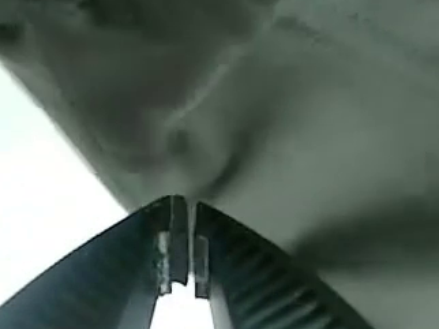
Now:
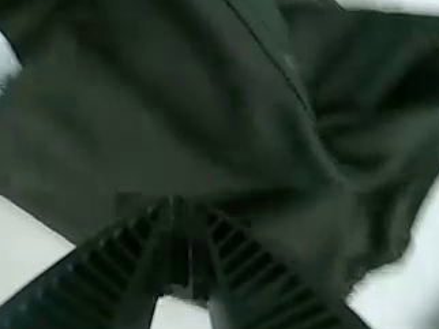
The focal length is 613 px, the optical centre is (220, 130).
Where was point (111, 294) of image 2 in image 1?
on the gripper
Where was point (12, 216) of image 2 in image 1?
[42, 110]
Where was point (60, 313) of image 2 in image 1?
on the gripper
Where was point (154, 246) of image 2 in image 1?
on the gripper
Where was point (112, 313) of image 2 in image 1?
on the gripper
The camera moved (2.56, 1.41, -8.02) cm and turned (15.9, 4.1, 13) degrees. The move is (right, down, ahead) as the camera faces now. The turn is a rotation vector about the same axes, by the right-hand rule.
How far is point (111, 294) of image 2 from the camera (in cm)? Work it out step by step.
Match in image 1: it moves with the camera, so can't triangulate
Estimated depth ≈ 10.3 cm
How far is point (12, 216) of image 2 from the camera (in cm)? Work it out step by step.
Match in image 1: (42, 110)
Lens distortion: small
With the camera's turn undone = (42, 110) rotated by (-15.9, -4.1, -13) degrees = (5, 333)
Parallax in y = 333 - 216 = 117 px
Pixels from centre = 333 - 130 = 203 px
Depth = (focal length * move down - pixels from centre * move ahead) / parallax = (613 * 1.41 - 203 * (-8.02)) / 117 = (864.33 - (-1628.06)) / 117 = 2492.39 / 117 = 21.3 cm
